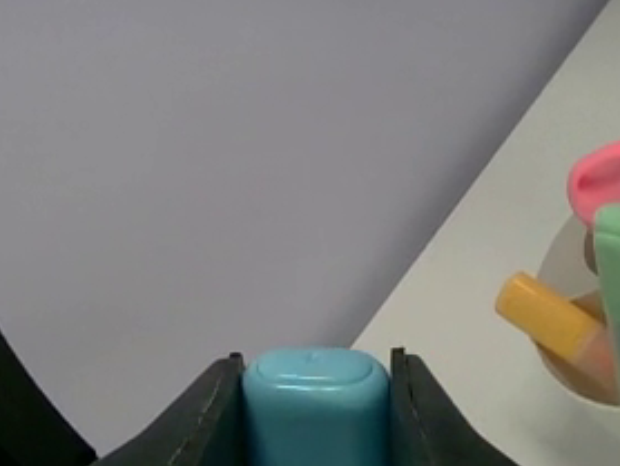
Do you think the surface at (250, 14) or the surface at (373, 462) is closer to the camera? -> the surface at (373, 462)
Need to know the nearer one: the surface at (565, 108) or the surface at (30, 50). -> the surface at (30, 50)
Give me the depth of the surface at (371, 204). -> around 666 millimetres
